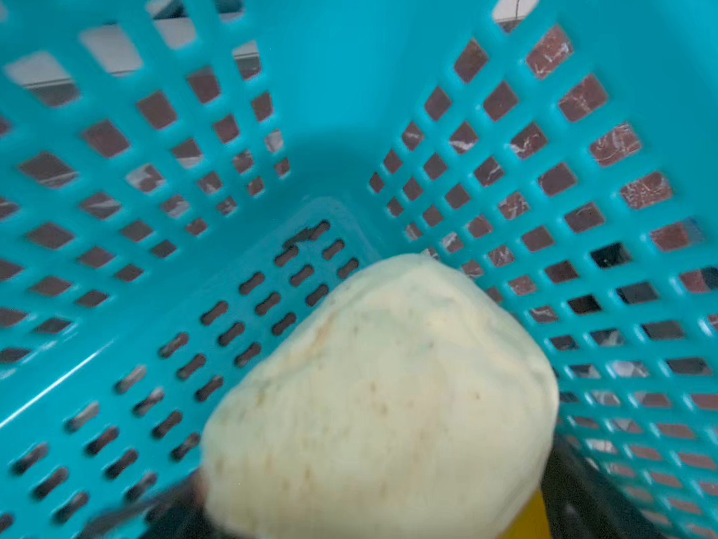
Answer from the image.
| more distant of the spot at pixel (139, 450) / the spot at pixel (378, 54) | spot at pixel (139, 450) |
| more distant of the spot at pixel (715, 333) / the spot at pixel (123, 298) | spot at pixel (123, 298) |
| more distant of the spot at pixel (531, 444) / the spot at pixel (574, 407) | spot at pixel (574, 407) |
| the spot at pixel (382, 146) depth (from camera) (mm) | 108 |
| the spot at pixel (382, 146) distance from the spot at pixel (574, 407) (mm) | 105 |
